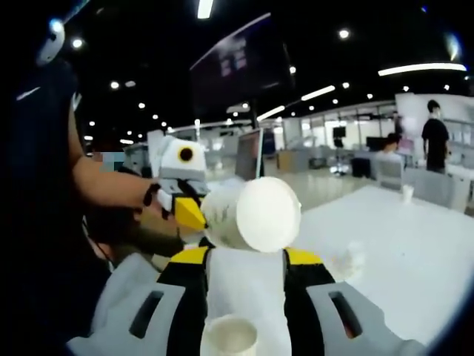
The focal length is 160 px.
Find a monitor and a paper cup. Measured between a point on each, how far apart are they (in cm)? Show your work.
Monitor: pixel (250, 141), depth ≈ 64.4 cm
Paper cup: pixel (254, 216), depth ≈ 10.8 cm
Offset in the image plane ≈ 19.1 cm
Depth offset = 64.4 − 10.8 = 53.6 cm
Total distance = √(offset in the image plane² + depth offset²) = √(19.1² + 53.6²) = 56.9 cm
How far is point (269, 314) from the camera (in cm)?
24.0
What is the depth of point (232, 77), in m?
0.540
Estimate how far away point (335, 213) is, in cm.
63.4
